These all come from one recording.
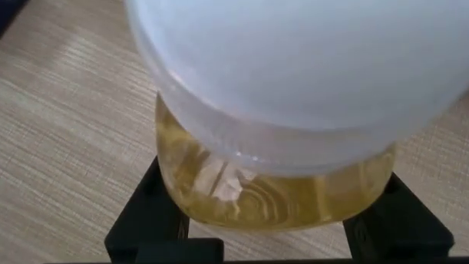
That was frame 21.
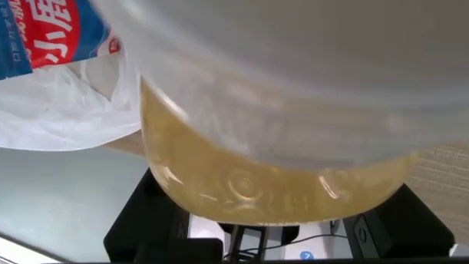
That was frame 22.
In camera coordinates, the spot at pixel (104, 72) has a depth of 11.8 inches.
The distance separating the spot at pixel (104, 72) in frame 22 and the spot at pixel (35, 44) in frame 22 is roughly 4.2 inches.
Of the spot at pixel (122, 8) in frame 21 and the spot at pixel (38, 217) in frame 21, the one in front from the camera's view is the spot at pixel (38, 217) in frame 21.
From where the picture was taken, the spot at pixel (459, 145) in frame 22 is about 8.8 inches away.
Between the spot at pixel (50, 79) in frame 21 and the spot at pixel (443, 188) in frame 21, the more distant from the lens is the spot at pixel (50, 79) in frame 21.
